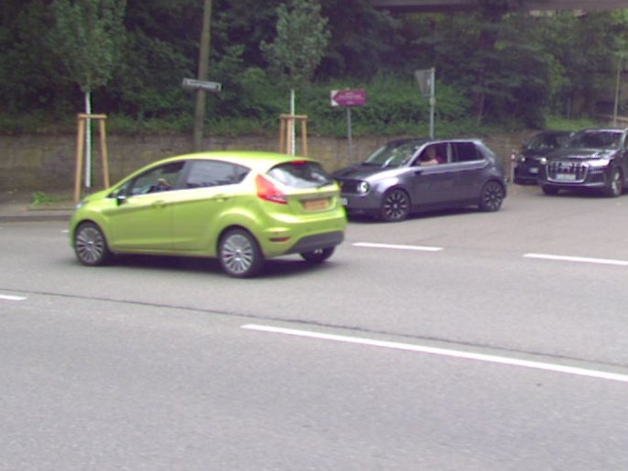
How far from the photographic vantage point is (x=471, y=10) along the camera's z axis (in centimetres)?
3256

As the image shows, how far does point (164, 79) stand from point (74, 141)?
2.86 meters

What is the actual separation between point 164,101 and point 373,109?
576cm

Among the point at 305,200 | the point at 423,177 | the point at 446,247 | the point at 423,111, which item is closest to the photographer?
the point at 305,200

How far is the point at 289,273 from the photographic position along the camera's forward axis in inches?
408

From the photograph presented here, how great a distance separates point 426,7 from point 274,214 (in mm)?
23745

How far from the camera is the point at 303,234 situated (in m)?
10.2

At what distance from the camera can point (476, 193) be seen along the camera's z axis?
17647mm

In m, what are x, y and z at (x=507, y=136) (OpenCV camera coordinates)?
(6.58, -3.24, 30.15)

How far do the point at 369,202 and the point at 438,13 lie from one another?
79.6 feet

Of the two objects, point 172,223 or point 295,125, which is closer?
point 172,223

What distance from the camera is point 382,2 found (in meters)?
32.8

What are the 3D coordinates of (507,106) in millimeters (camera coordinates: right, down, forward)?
(7359, -4743, 33769)

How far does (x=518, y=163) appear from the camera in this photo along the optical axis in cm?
2570

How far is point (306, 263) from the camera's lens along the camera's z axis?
34.0 ft

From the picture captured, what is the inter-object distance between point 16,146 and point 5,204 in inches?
128

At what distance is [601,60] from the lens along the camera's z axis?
37.1 metres

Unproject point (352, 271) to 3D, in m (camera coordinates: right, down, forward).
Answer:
(0.51, 0.42, 11.30)

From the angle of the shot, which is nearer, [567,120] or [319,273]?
[319,273]

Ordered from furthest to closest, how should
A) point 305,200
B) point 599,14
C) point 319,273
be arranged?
point 599,14 → point 319,273 → point 305,200

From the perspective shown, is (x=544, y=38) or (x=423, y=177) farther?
(x=544, y=38)

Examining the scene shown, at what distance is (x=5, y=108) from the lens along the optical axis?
2452 cm

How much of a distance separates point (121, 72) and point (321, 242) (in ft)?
48.0
